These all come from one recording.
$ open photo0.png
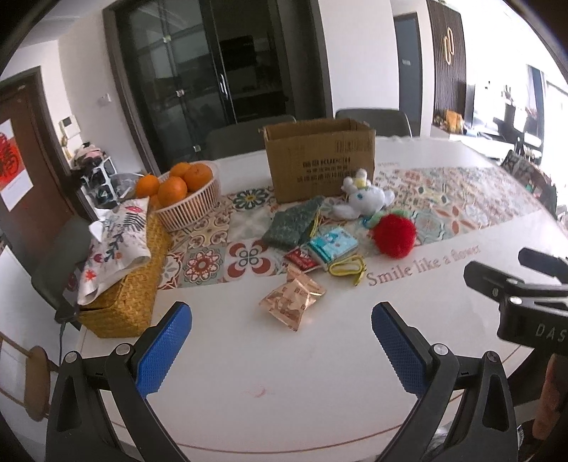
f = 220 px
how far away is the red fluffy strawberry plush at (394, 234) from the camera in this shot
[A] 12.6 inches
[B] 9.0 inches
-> A
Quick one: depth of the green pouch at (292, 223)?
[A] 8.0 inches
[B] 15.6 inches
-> B
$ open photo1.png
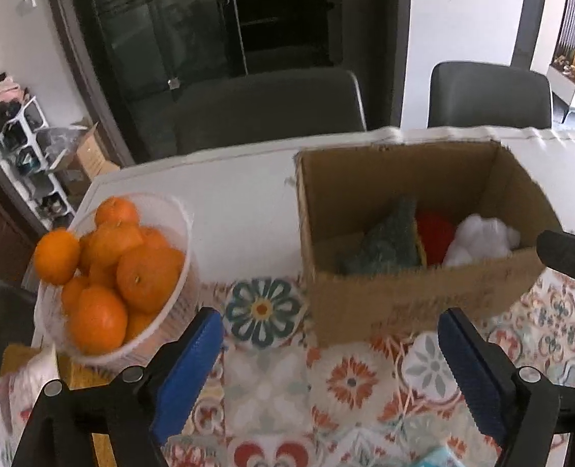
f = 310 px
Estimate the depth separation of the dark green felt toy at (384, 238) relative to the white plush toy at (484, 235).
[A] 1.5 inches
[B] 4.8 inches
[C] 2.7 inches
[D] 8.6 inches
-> C
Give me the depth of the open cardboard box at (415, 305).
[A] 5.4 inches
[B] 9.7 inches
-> B
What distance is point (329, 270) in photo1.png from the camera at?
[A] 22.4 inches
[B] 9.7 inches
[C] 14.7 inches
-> C
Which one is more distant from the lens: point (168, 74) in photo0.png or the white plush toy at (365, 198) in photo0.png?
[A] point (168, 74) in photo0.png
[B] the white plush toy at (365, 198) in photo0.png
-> A
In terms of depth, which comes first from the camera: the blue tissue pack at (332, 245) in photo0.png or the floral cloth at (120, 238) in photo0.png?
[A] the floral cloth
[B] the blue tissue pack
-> A
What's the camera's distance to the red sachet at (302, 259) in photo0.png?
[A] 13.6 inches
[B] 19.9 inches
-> A
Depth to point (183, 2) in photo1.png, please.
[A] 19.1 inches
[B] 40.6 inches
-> B
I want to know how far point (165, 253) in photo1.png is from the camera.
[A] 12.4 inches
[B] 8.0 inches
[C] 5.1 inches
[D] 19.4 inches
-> A
